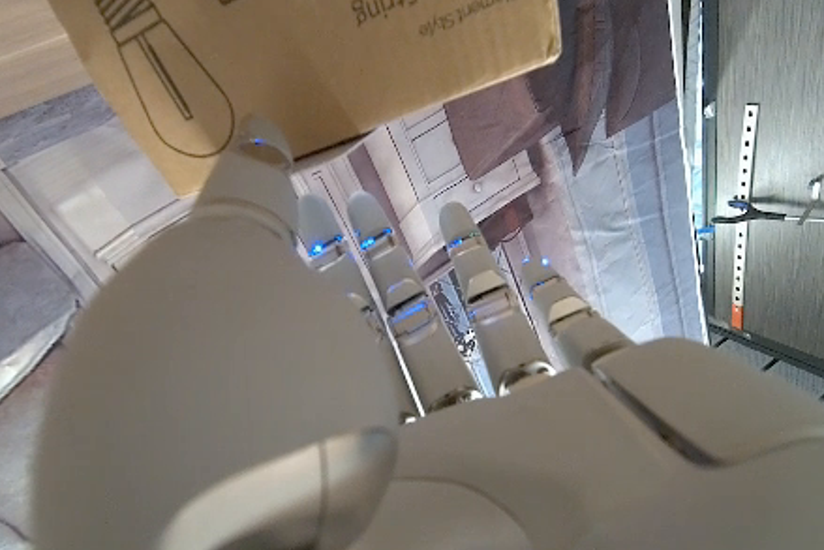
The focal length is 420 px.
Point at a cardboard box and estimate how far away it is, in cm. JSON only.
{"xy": [323, 34], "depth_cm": 12.6}
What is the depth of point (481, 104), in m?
0.530
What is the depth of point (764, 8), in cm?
127.2
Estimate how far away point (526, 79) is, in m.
0.544
